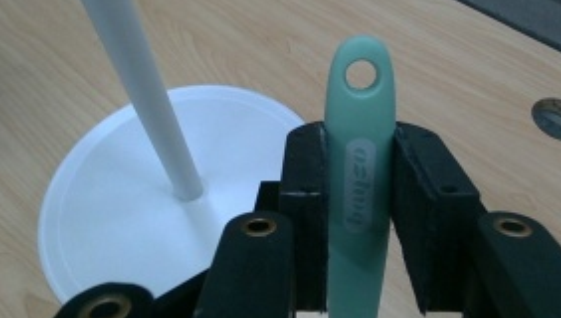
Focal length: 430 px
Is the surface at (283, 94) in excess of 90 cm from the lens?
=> no
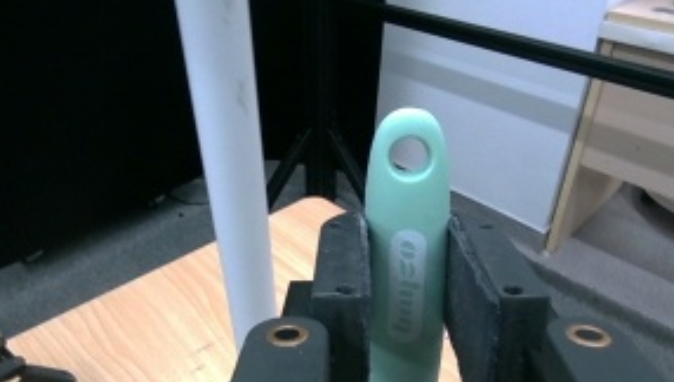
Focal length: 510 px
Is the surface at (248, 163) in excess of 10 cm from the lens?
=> yes
